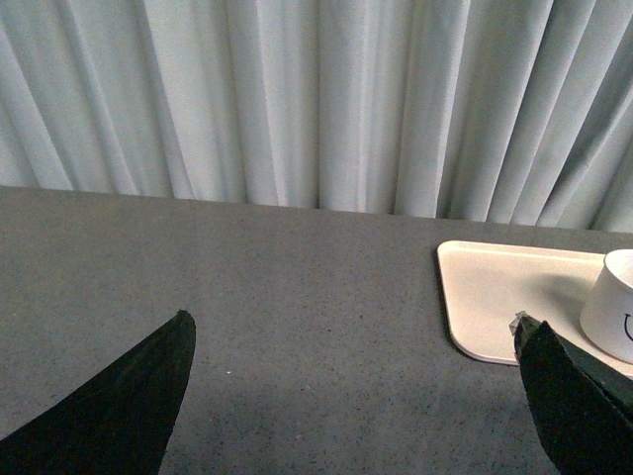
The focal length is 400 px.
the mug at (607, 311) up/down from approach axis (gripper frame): down 17.7 cm
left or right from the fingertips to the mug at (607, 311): right
